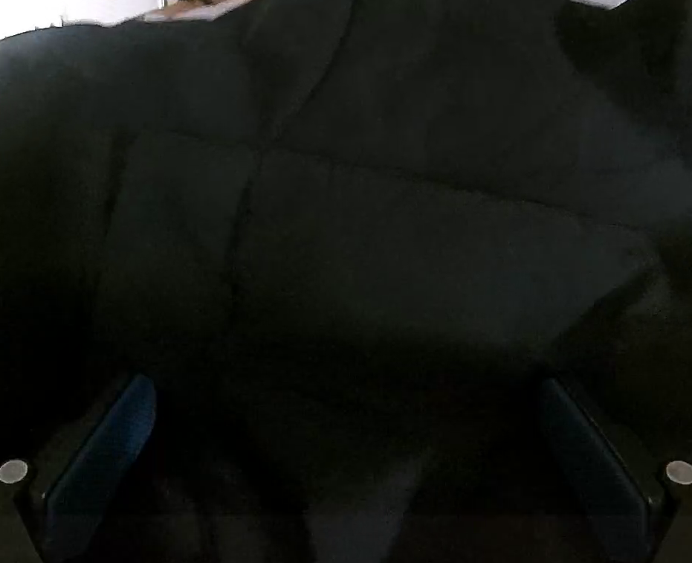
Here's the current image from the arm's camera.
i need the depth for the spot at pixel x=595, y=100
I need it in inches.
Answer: 6.2 in or so.
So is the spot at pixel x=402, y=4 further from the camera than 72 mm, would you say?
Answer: Yes.
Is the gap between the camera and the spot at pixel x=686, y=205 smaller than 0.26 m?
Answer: Yes.
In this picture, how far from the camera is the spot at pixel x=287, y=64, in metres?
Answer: The depth is 0.150 m.
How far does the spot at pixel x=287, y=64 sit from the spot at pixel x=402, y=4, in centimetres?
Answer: Looks like 7.1 cm.
